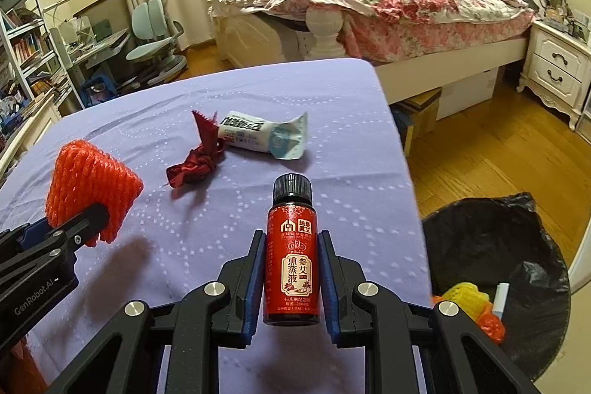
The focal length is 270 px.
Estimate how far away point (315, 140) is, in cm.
23.9
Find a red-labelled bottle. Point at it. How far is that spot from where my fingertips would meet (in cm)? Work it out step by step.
Where the fingertips would meet: at (295, 247), depth ≈ 12.9 cm
Red-labelled bottle: at (292, 283), depth ≈ 9.6 cm
Ahead = object depth − fingertip depth = 9.6 − 12.9 = -3.3 cm
Right of the fingertips ≈ -0.1 cm
Down from the fingertips ≈ 0.6 cm
Distance = √(ahead² + right² + down²) = √((-3.3)² + (-0.1)² + 0.6²) = 3.4 cm
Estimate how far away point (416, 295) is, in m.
0.128
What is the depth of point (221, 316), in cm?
6.9
